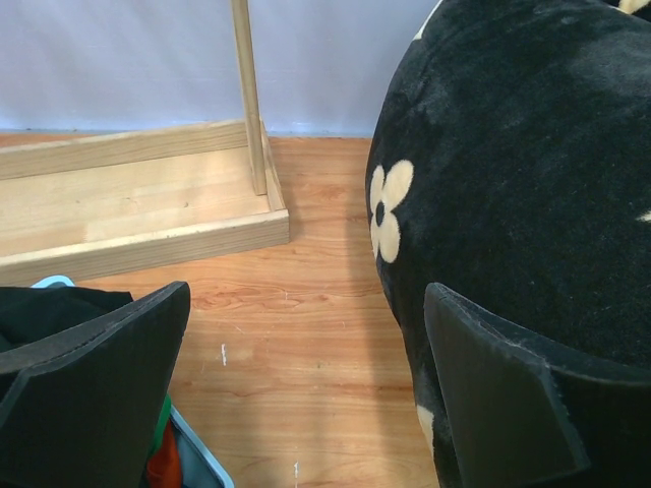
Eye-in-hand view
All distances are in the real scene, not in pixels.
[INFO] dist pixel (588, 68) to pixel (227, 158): 0.52 meters
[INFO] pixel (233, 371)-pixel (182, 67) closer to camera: pixel (233, 371)
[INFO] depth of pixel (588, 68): 0.26 meters
